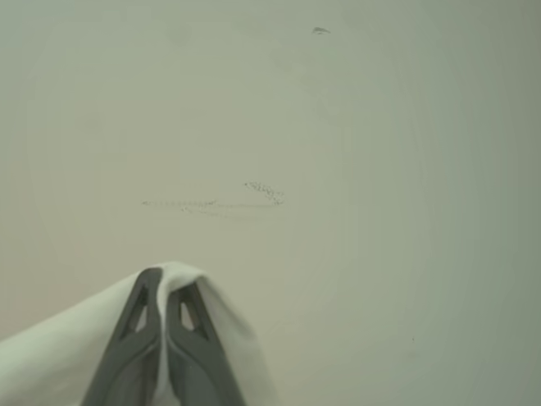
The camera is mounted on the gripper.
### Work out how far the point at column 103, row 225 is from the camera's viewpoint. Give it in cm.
26.9

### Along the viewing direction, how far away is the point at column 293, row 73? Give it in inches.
11.6

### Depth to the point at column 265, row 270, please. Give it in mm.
284

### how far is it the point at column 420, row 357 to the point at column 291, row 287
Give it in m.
0.105

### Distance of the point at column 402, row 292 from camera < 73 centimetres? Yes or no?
Yes.

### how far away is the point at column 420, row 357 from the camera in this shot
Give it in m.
0.301

